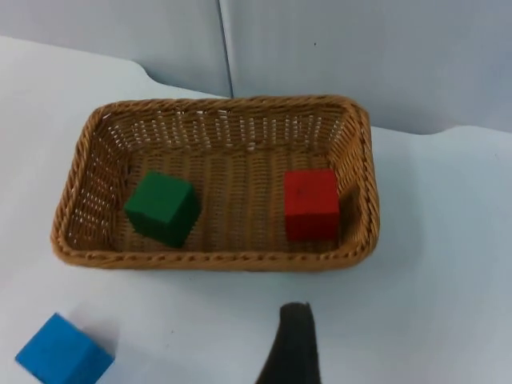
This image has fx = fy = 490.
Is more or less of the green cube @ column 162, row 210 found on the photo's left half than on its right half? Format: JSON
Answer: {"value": "more"}
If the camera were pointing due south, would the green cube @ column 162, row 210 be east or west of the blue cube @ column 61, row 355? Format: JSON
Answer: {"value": "west"}
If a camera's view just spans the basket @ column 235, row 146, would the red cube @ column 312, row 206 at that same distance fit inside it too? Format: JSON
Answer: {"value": "yes"}
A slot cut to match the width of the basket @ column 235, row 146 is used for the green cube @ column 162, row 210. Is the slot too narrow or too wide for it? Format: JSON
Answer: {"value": "too wide"}
